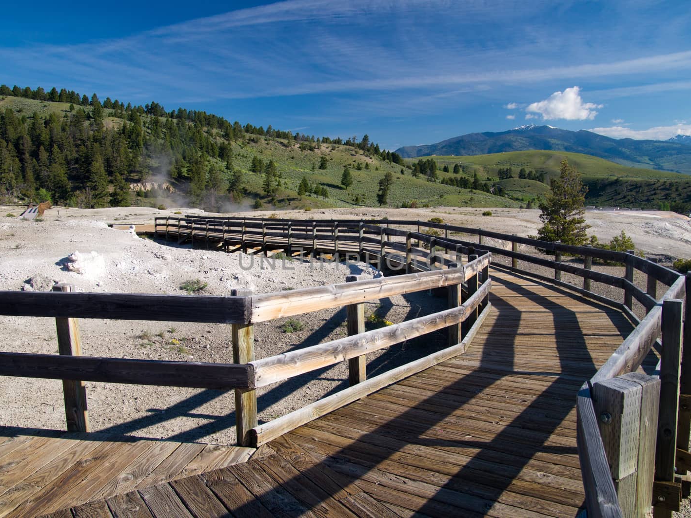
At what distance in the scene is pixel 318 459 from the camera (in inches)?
120

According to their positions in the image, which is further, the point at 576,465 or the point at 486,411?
the point at 486,411

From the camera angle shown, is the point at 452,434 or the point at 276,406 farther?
the point at 276,406

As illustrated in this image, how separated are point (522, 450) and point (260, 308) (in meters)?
2.07

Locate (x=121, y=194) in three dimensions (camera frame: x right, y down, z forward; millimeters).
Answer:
(-34755, -10063, 70858)

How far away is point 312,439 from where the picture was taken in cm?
333

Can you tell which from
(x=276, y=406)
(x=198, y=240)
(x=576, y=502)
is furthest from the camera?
(x=198, y=240)

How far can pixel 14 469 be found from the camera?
2920 mm

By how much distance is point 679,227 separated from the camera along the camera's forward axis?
3820cm

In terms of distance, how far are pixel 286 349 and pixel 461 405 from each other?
5254 mm

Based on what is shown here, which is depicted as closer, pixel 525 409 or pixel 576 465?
pixel 576 465

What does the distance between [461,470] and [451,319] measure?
102 inches

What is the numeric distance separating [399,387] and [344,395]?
75cm

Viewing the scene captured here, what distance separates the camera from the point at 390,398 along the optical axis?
4.16 meters

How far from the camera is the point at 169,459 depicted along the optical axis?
9.78 ft

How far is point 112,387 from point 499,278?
906 cm

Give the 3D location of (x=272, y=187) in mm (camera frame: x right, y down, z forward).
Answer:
(-12035, -11801, 75481)

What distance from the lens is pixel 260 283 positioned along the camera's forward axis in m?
14.0

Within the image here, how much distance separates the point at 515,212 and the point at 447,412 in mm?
55203

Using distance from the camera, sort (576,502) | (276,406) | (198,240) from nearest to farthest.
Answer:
(576,502) < (276,406) < (198,240)

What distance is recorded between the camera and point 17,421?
5.90 meters

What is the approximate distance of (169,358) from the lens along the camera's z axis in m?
8.33

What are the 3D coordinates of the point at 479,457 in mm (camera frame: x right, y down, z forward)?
(910, 1346, 3070)
